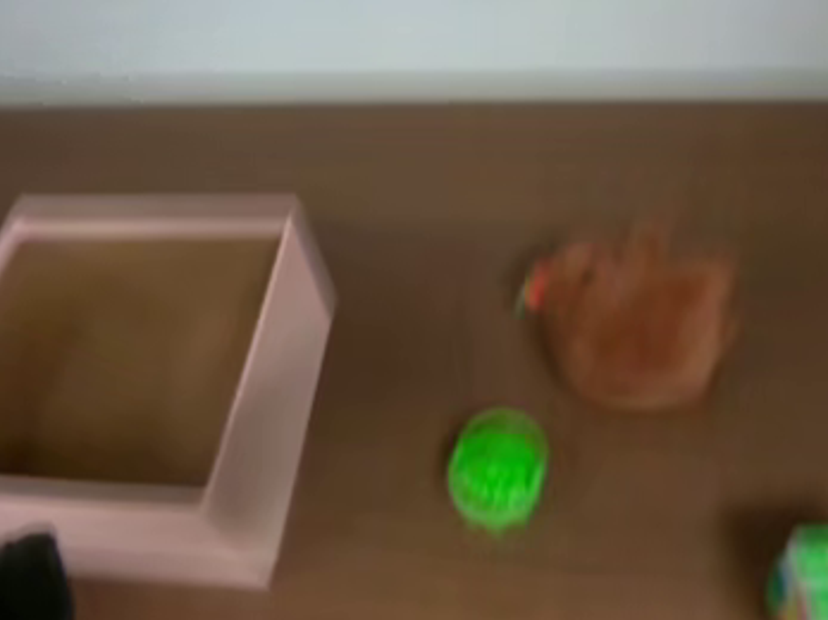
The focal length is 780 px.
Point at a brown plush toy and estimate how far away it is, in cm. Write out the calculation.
Location: (631, 301)
Edges: (540, 318), (731, 318)
Size in the image = 731 - 540 = 191 px
True size: about 11.0 cm
Distance from the camera = focal length * true size / size in the image = 780 * 11.0 / 191 = 44.9 cm
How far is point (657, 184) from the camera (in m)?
0.584
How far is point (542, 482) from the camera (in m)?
0.448
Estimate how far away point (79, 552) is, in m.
0.409
